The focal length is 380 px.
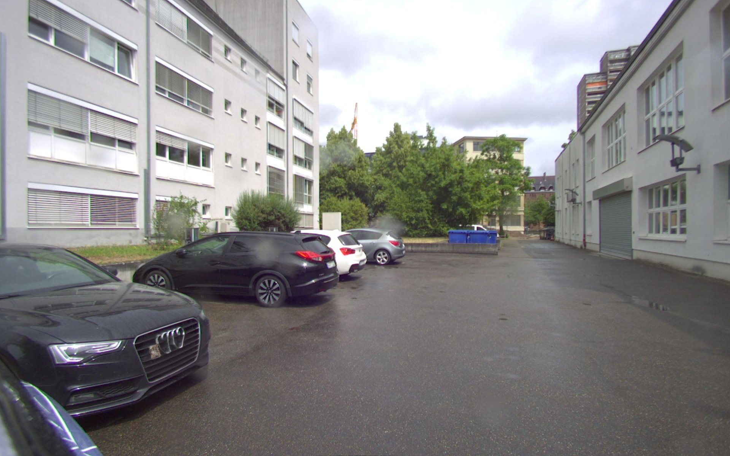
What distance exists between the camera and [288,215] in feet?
60.8

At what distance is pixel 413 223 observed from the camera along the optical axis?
28167mm

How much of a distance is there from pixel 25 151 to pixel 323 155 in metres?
35.4

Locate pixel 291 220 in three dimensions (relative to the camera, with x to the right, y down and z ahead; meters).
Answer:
(-3.67, -0.38, 18.78)

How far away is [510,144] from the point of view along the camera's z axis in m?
55.1

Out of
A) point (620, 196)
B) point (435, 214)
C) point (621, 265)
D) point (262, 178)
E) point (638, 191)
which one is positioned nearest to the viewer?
point (621, 265)

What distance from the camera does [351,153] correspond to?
44600 mm

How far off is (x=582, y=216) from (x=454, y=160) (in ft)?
34.2

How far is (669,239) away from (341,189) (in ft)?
109

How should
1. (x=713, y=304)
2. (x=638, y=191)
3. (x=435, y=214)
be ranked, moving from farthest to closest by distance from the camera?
(x=435, y=214) > (x=638, y=191) > (x=713, y=304)

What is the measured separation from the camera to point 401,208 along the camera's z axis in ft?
96.6

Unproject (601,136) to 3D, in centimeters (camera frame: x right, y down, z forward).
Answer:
(1436, -538, 2328)

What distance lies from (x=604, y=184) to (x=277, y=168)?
21.4 metres

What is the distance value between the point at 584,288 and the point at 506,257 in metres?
9.46

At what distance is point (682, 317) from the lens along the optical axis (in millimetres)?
13652

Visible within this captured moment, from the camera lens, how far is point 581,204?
28.9 metres

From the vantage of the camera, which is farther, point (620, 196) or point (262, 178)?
point (262, 178)

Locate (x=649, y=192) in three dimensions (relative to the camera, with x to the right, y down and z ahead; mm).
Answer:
(12359, -1501, 16697)

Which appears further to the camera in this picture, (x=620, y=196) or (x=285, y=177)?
(x=285, y=177)

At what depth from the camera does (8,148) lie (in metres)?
11.3

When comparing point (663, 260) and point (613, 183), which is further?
point (613, 183)

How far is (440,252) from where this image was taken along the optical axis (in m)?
20.1

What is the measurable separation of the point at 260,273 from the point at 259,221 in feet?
35.3
